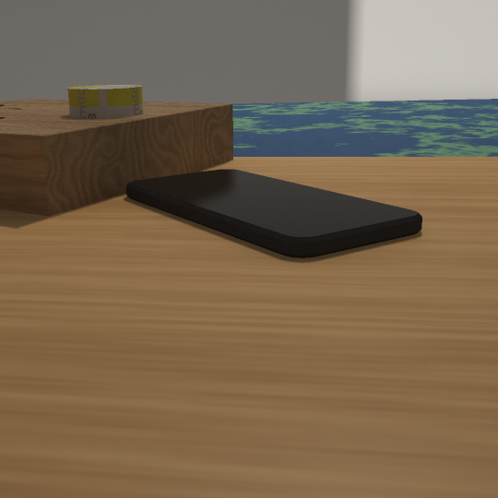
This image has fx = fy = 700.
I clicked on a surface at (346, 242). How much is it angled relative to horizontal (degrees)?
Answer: 89
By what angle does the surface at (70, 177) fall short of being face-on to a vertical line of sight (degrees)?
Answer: 90
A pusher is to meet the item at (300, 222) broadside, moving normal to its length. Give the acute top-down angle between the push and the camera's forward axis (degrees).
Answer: 54
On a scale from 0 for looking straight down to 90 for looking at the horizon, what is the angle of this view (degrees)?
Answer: 74
